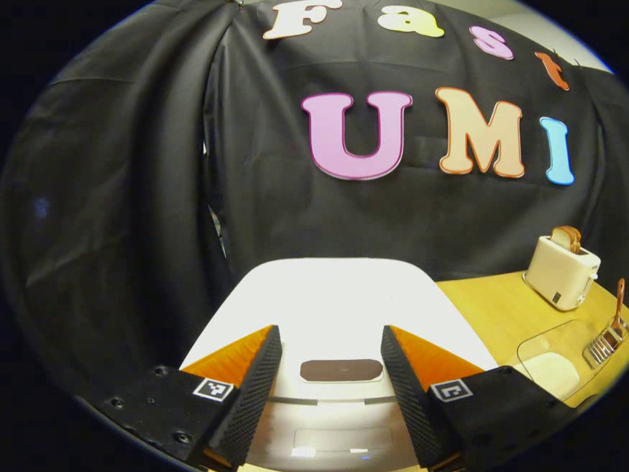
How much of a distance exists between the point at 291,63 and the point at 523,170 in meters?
0.813

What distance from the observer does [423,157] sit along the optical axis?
53.1 centimetres

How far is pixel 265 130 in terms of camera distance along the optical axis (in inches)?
22.11

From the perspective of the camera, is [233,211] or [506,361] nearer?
[506,361]

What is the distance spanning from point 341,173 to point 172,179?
43.6cm

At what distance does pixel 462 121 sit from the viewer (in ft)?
1.505

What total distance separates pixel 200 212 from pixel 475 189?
2.526 ft

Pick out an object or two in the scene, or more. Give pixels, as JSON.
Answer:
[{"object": "white rice cooker", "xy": [333, 295]}, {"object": "toaster", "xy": [564, 269]}, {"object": "dark oval button", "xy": [341, 370]}]

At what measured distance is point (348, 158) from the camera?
0.572m

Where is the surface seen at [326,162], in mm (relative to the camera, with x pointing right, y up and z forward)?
(28, 224, 587)

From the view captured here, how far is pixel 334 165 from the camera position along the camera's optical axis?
585mm

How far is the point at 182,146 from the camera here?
0.466 m

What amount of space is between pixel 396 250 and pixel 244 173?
50.0 cm

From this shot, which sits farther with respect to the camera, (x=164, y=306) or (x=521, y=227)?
(x=521, y=227)

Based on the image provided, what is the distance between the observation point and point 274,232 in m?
0.641

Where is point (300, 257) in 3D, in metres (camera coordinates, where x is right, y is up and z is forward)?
(-0.042, -0.072, 0.662)

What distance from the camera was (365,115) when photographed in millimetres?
526

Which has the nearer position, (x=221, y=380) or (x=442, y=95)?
(x=221, y=380)
